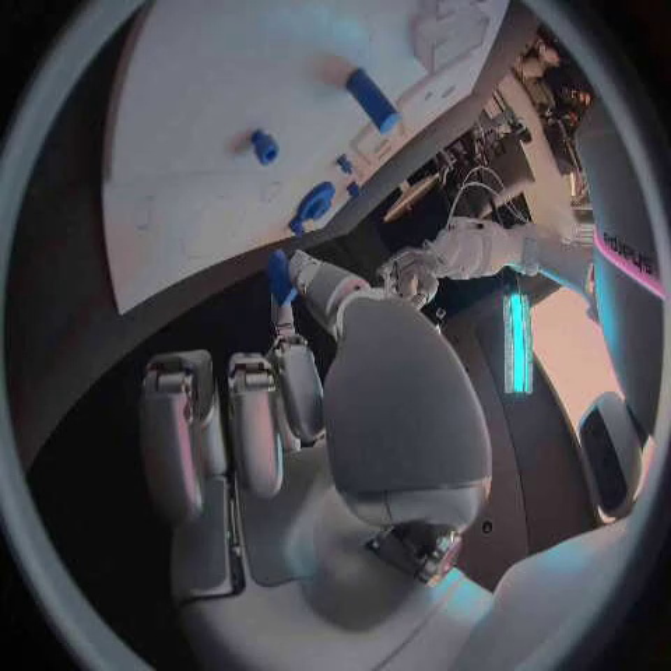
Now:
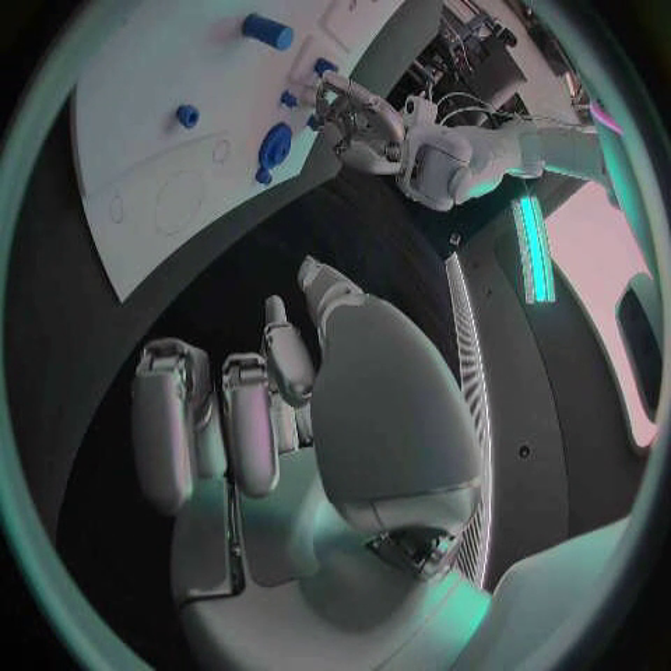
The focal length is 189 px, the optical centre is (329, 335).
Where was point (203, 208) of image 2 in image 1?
[232, 242]
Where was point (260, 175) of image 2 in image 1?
[293, 224]
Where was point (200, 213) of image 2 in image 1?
[228, 245]
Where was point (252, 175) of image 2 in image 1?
[285, 221]
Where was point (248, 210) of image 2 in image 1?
[268, 251]
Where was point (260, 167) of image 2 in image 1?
[296, 216]
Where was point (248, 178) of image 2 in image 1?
[280, 223]
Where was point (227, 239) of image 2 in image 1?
[240, 274]
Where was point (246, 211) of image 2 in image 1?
[266, 252]
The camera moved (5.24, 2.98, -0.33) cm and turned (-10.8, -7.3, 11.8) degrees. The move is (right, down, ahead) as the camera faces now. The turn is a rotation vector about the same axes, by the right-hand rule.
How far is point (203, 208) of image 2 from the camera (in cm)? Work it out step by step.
In image 1: (232, 242)
Lens distortion: too large to triangulate
Estimated depth ≈ 17.9 cm
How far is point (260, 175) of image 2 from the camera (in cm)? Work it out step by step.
In image 1: (293, 224)
Lens distortion: too large to triangulate
Estimated depth ≈ 23.2 cm
